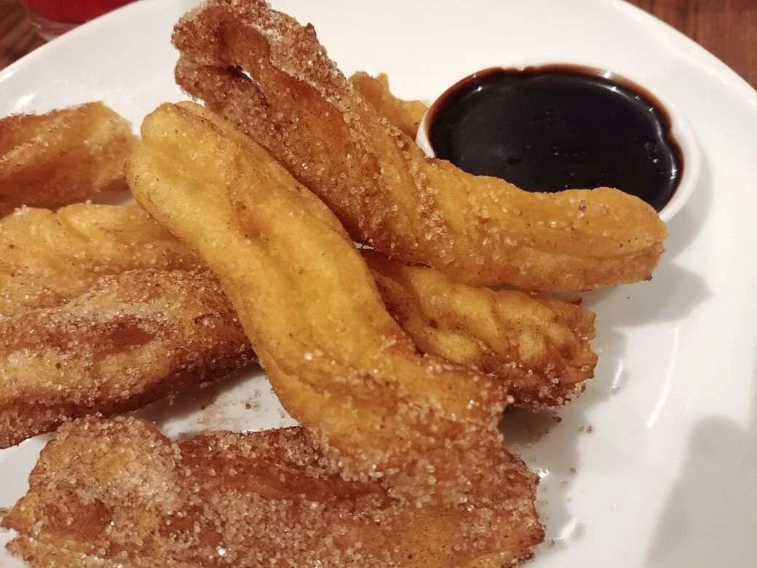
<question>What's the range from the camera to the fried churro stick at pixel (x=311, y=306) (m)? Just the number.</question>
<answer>0.207</answer>
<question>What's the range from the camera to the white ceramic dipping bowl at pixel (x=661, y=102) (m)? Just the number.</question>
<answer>0.279</answer>
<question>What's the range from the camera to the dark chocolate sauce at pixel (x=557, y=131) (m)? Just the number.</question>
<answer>0.279</answer>
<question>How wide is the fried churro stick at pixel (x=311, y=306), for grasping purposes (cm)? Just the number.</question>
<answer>2.7</answer>
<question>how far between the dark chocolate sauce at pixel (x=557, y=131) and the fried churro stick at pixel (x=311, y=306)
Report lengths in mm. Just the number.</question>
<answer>104</answer>
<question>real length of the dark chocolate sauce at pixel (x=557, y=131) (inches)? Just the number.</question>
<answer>2.7</answer>
